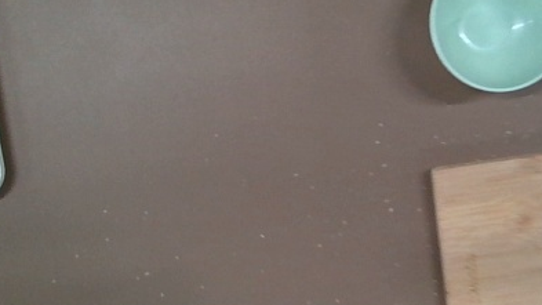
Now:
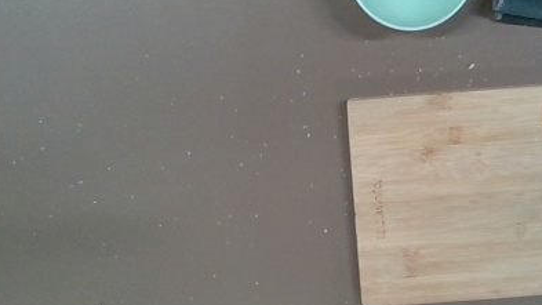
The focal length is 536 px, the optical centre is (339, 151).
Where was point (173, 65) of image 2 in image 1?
[244, 143]
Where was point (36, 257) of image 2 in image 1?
out of view
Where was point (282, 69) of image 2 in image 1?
[359, 141]
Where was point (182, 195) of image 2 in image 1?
[256, 282]
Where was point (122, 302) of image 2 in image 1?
out of view
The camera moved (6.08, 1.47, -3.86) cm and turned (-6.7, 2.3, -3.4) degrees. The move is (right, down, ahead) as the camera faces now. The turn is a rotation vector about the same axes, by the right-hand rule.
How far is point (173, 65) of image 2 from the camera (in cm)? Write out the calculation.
In image 1: (244, 143)
Lens distortion: small
Corrected for the turn = (244, 143) rotated by (6.7, -2.3, 3.4) degrees = (223, 73)
Shift in x = 223 − 173 = 50 px
Pixels from centre = 223 − 339 = -116 px
Depth = (focal length × move right − pixels from centre × move ahead) / shift = (536 × 6.08 − (-116) × (-3.86)) / 50 = (3258.88 − 447.76) / 50 = 2811.12 / 50 = 56.2 cm
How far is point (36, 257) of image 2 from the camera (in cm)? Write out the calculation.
In image 1: out of view, so can't triangulate
Estimated depth ≈ 61.0 cm
